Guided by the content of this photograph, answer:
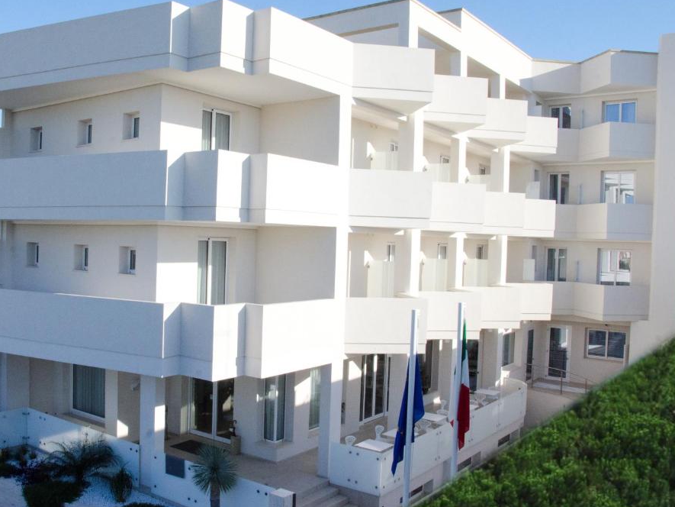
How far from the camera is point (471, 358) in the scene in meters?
25.2

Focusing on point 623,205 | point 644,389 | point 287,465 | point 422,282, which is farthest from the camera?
point 623,205

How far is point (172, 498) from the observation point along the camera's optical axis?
14224 mm

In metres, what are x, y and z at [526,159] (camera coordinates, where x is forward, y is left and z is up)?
(27.06, -7.49, 3.70)

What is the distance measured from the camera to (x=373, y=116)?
1756cm

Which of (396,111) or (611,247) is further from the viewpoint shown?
(611,247)

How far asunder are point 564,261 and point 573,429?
2125cm

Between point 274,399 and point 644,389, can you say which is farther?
point 274,399

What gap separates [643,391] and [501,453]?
11.4 ft

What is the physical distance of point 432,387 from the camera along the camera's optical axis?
942 inches

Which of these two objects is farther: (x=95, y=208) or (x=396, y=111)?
(x=396, y=111)

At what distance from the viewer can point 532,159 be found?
89.3 feet

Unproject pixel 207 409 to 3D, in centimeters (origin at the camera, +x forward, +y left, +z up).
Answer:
(1802, 344, -414)

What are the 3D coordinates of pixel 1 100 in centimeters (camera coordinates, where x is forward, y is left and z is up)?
(1767, 880, 400)

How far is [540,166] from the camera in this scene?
28.2 m

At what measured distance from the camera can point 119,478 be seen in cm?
1433

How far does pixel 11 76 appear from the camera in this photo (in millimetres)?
16235

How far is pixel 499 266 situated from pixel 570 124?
26.2ft

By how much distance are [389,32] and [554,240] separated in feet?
42.0

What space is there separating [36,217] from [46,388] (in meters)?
5.50

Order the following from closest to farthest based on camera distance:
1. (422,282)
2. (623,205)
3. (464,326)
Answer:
(464,326)
(422,282)
(623,205)

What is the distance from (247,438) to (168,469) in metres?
3.18

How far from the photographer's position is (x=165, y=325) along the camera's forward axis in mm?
13655
